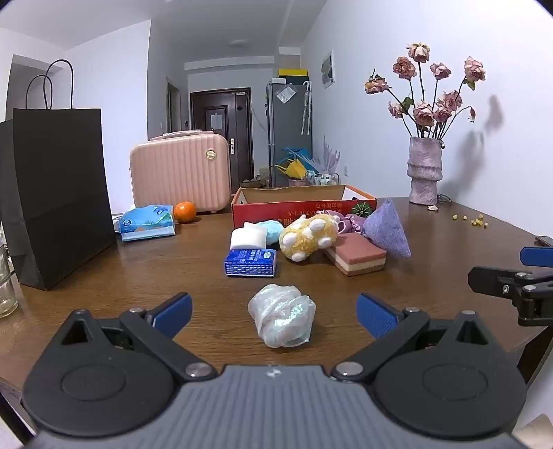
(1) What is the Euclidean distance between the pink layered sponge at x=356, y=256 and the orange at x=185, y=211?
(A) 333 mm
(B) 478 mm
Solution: (B)
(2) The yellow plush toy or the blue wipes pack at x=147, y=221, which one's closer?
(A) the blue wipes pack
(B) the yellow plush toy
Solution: (B)
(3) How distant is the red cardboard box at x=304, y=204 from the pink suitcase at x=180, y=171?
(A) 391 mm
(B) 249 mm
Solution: (A)
